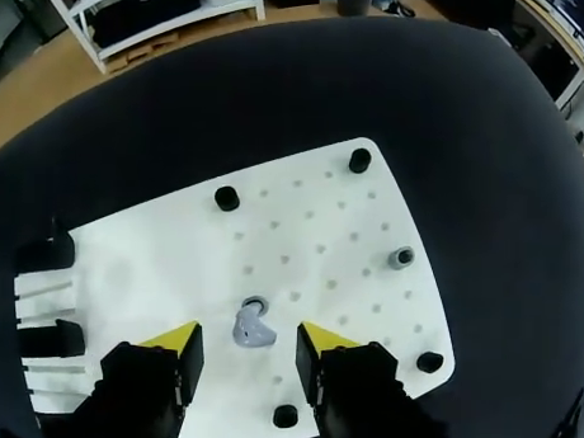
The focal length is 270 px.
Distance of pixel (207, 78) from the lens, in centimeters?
Around 19.8 cm.
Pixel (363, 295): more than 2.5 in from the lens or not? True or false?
True.
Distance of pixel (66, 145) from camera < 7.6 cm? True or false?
False.
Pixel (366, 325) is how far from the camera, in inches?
Around 5.1 in.
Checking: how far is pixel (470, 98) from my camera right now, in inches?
Around 7.8 in.
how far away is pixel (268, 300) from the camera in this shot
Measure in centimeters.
Around 13.4 cm.
